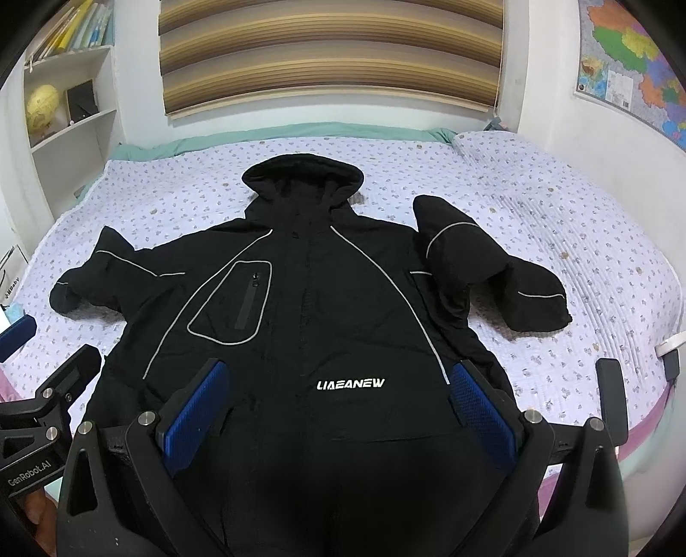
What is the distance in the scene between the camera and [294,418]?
0.832 ft

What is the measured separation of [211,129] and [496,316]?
3.920ft

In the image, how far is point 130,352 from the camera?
0.279 meters

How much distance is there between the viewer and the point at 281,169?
56.6cm

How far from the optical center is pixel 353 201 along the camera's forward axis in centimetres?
62.6

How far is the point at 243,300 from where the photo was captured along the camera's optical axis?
369 mm

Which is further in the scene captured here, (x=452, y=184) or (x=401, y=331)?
(x=452, y=184)

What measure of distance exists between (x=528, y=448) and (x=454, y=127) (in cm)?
119.0

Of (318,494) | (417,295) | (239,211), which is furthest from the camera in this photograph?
(239,211)

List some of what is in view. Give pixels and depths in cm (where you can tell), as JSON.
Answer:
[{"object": "large black hooded jacket", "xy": [326, 300], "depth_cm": 37.3}, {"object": "map", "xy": [635, 64]}, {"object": "bed", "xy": [579, 240]}]

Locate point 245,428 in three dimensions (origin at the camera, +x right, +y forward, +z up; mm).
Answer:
(-103, 239, -150)

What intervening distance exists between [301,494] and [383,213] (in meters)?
0.566

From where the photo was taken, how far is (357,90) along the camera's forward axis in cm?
77.7

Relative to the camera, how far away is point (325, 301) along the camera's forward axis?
37.1 cm

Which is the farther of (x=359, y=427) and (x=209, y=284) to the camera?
(x=209, y=284)

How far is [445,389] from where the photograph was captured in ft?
0.942

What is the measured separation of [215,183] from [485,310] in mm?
745

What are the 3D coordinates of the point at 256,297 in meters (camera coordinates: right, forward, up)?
(-0.126, 0.374, -0.012)
